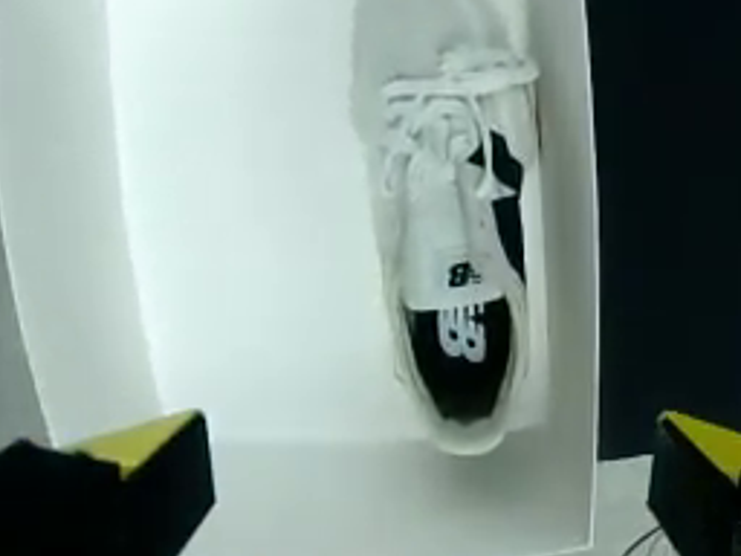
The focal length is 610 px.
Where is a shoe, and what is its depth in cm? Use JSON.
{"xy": [441, 76], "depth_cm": 32.3}
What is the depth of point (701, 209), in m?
0.403
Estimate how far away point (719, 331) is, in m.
0.414
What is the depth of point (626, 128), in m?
0.397
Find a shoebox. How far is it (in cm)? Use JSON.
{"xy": [183, 186], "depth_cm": 40.4}
